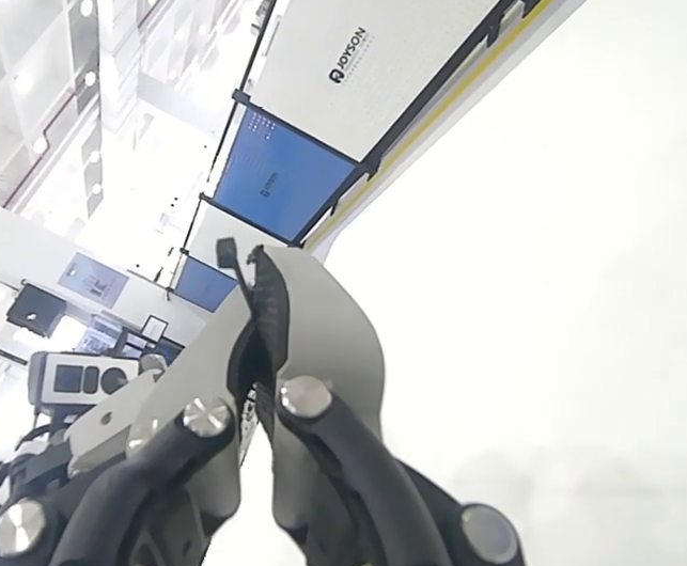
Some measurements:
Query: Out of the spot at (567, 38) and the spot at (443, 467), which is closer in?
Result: spot at (443, 467)
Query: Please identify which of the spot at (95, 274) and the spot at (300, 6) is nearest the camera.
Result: spot at (300, 6)
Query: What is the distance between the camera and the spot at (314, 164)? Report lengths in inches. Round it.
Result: 121
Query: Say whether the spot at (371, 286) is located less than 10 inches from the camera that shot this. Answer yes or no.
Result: no
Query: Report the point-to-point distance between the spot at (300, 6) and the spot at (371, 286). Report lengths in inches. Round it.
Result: 83
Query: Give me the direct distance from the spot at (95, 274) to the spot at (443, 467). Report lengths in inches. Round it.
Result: 169
